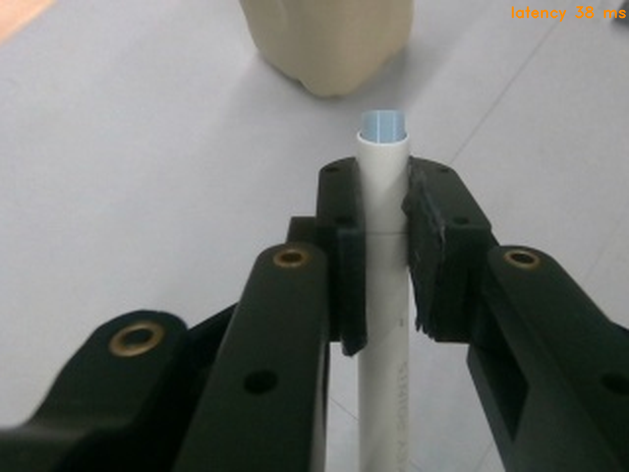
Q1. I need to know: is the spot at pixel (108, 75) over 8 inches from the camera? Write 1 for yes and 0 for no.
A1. 1

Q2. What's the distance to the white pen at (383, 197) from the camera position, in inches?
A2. 3.9 inches.

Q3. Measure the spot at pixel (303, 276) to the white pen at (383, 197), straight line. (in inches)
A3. 1.3 inches.

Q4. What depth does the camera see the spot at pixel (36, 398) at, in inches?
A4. 8.6 inches.

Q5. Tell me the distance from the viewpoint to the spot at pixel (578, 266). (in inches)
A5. 8.1 inches.

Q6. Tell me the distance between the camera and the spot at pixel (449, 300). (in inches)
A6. 3.3 inches.

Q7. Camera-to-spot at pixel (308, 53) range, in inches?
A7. 8.8 inches.

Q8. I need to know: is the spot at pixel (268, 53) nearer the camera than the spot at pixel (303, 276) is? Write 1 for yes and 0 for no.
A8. 0

